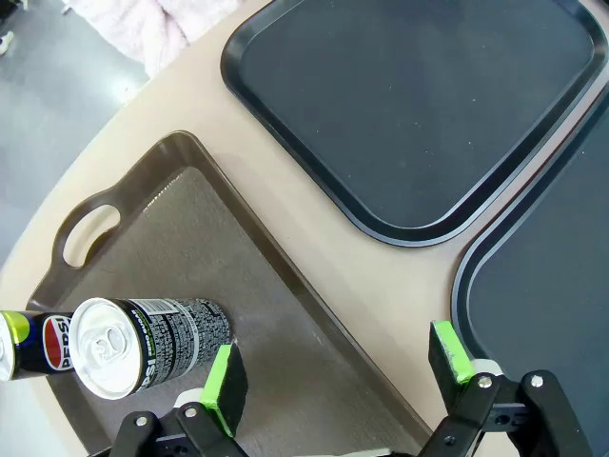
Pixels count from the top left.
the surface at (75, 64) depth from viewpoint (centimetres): 120.5
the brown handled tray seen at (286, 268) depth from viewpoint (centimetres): 24.7
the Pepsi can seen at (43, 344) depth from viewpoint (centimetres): 18.6
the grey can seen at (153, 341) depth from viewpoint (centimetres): 15.0
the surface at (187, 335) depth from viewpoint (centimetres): 18.5
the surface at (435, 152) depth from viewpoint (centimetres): 24.1
